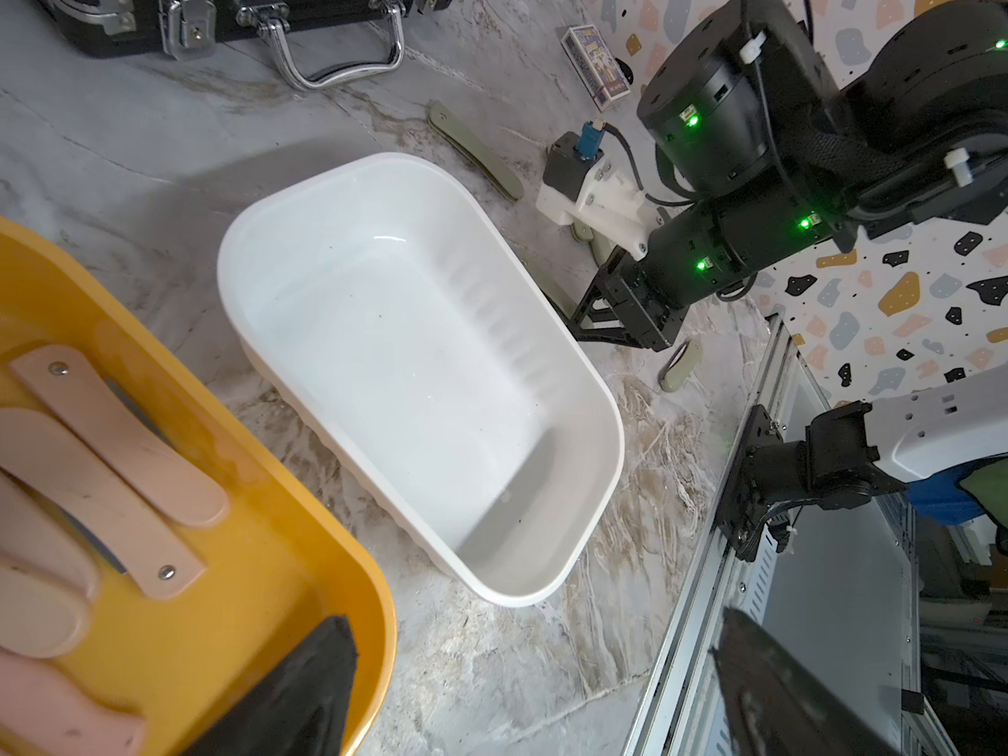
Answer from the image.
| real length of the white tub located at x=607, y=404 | 9.5 in |
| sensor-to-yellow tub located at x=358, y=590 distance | 7.8 in |
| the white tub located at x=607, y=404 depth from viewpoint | 12.1 in |
